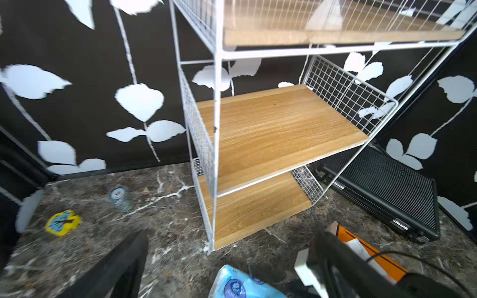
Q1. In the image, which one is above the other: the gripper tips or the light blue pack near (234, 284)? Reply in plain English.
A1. In the image, the gripper tips are above the light blue pack near (234, 284).

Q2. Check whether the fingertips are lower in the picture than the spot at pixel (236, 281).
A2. No.

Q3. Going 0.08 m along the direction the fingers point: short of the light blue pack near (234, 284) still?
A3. yes

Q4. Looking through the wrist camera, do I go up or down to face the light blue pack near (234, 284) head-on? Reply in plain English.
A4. The answer is down.

